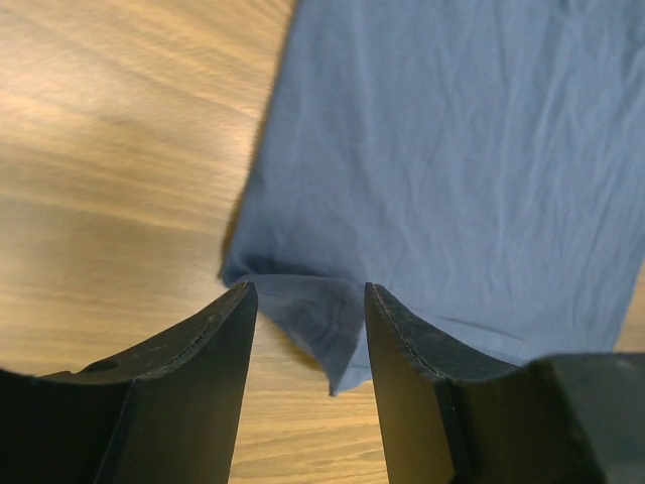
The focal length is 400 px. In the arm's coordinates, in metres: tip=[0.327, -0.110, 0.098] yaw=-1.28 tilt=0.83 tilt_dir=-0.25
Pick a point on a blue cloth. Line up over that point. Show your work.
Blue cloth: pixel (450, 160)
Where the gripper would land: (240, 250)
Offset right in the picture ≈ 0.158 m
Offset up in the picture ≈ 0.049 m
Picture right, in the arm's axes = (cos(yaw), sin(yaw)) = (cos(-1.28), sin(-1.28)) = (0.287, -0.958)
Picture up, in the arm's axes = (-sin(yaw), cos(yaw)) = (0.958, 0.287)
Move = offset right * picture right + offset up * picture up = 0.158 * (0.287, -0.958) + 0.049 * (0.958, 0.287) = (0.092, -0.137) m
Target = tip + move = (0.327, -0.110) + (0.092, -0.137) = (0.419, -0.247) m
Length of the move = sqrt(0.092^2 + (-0.137)^2) = 0.165 m
Lined up to begin with (within 0.02 m)? 0.165 >= 0.02, so no
